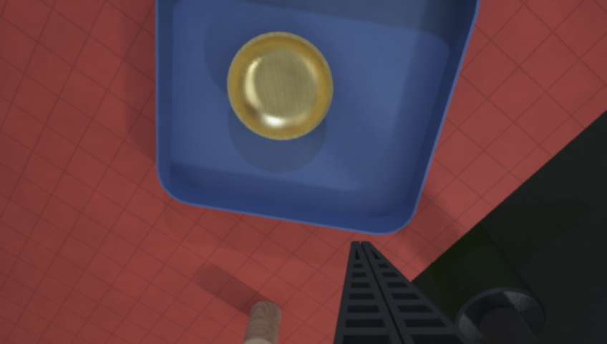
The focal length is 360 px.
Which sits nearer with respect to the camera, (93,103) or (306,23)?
(306,23)

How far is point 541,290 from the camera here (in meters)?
0.582

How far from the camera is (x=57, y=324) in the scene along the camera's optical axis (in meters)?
0.429

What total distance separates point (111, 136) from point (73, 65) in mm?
66

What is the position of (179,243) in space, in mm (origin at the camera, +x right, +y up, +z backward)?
(-129, -74, -375)

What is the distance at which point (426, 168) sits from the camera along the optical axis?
0.298 metres

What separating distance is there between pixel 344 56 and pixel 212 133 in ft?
0.439

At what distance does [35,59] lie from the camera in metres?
0.310

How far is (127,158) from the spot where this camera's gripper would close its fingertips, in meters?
0.271

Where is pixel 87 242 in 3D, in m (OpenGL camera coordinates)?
(-0.229, -0.075, -0.381)

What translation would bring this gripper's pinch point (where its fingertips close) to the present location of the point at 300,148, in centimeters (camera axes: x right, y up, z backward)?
(-2.7, 5.4, -17.1)

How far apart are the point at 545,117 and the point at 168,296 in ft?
1.367

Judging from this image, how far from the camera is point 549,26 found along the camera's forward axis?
0.279m

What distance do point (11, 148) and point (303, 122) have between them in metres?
0.283

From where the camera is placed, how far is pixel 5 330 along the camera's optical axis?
43.7cm

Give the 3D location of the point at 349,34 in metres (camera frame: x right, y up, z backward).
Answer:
(0.037, 0.109, -0.286)

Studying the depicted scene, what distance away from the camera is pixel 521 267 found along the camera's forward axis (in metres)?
0.640

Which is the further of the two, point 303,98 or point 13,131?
point 13,131

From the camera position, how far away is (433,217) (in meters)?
0.348

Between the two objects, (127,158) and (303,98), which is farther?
(127,158)

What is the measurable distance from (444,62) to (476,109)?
0.051 metres

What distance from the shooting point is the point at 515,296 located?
0.354 metres

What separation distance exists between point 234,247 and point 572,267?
534mm
